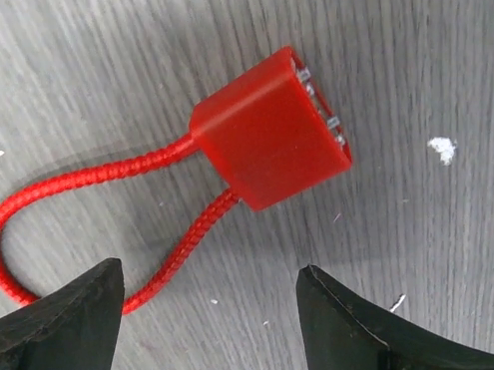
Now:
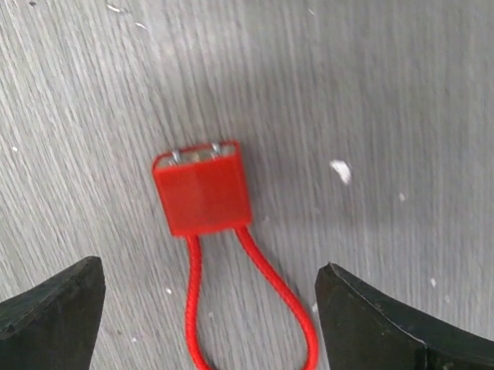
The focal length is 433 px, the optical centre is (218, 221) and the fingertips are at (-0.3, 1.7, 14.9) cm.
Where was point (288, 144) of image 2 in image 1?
[372, 120]
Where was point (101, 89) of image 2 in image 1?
[105, 64]
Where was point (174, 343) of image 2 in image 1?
[223, 353]
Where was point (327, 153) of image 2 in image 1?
[426, 128]
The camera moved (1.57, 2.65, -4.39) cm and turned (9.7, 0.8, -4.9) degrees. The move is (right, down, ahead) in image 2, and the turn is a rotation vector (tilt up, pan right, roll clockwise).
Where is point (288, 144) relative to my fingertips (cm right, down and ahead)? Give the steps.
In image 1: (372, 120)
Lens distortion: small
Corrected for the turn = (372, 120) rotated by (-9.7, -0.8, 4.9) degrees = (367, 208)
Disparity in x = 367 − 288 = 79 px
Pixels from centre = 367 − 218 = 149 px
Depth = (focal length × move right − pixels from centre × move ahead) ÷ disparity = (433 × 1.57 − 149 × (-4.39)) ÷ 79 = (679.81 − (-654.11)) ÷ 79 = 1333.92 ÷ 79 = 16.9 cm
Right of the camera = (x − centre x) × depth ÷ focal length = (288 − 218) × 16.9 ÷ 433 = 2.7 cm
Down from the camera = (y − centre y) × depth ÷ focal length = (144 − 221) × 16.9 ÷ 433 = -3.0 cm
Offset = (right, down, depth) − fingertips = (2.7, -3.0, 16.9) − (-0.3, 1.7, 14.9) = (3.0, -4.7, 2.0) cm
Would the fingertips close on that exact spot? no
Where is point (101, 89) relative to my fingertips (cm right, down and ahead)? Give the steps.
In image 1: (105, 64)
Lens distortion: small
Corrected for the turn = (105, 64) rotated by (-9.7, -0.8, 4.9) degrees = (114, 134)
Disparity in y = 134 − 89 = 45 px
Pixels from centre = 134 − 221 = -87 px
Depth = (focal length × move down − pixels from centre × move ahead) ÷ disparity = (433 × 2.65 − (-87) × (-4.39)) ÷ 45 = (1147.45 − 381.93) ÷ 45 = 765.52 ÷ 45 = 17.0 cm
Right of the camera = (x − centre x) × depth ÷ focal length = (101 − 218) × 17.0 ÷ 433 = -4.6 cm
Down from the camera = (y − centre y) × depth ÷ focal length = (89 − 221) × 17.0 ÷ 433 = -5.2 cm
Offset = (right, down, depth) − fingertips = (-4.6, -5.2, 17.0) − (-0.3, 1.7, 14.9) = (-4.3, -6.9, 2.1) cm
Would the fingertips close on that exact spot? no
